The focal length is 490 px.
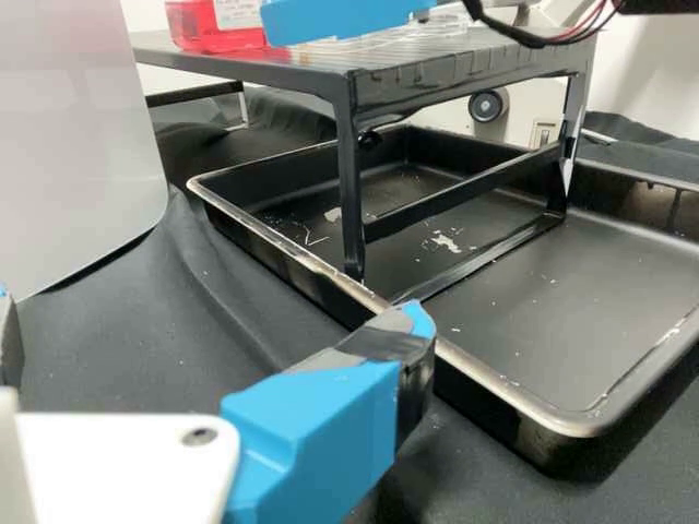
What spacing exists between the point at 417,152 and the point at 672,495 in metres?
0.443

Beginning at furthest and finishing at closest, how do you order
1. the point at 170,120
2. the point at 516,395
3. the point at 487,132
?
the point at 170,120 > the point at 487,132 > the point at 516,395

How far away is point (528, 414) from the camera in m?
0.197

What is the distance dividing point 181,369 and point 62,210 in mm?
171

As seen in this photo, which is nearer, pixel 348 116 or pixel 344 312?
pixel 348 116

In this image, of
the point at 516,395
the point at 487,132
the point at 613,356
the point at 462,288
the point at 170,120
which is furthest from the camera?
the point at 170,120

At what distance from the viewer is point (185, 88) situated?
2.464ft

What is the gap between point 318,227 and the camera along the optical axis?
17.78 inches

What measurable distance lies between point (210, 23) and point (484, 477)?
1.088 ft

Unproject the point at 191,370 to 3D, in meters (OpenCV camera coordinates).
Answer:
(-0.091, 0.063, 0.288)

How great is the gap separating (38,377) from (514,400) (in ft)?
0.874

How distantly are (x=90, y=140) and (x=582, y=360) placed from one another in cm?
37.1

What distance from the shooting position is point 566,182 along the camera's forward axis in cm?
42.4

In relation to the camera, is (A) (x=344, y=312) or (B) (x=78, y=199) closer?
(A) (x=344, y=312)

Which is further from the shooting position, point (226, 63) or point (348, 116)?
point (226, 63)

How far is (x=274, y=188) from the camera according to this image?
50.0cm

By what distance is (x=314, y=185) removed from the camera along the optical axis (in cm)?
52.8

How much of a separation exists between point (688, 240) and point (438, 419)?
276 mm

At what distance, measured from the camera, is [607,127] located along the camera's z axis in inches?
25.94

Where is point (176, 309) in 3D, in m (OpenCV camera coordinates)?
(-0.119, 0.032, 0.342)

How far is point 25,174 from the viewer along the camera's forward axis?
0.338m

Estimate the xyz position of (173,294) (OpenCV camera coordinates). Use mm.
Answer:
(-127, 22, 358)

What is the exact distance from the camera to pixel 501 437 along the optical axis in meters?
0.226
